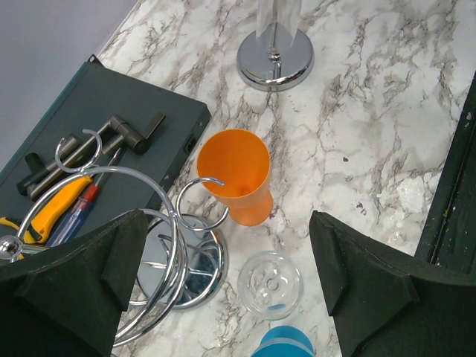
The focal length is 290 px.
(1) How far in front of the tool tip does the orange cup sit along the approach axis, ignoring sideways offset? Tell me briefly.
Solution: 0.19 metres more.
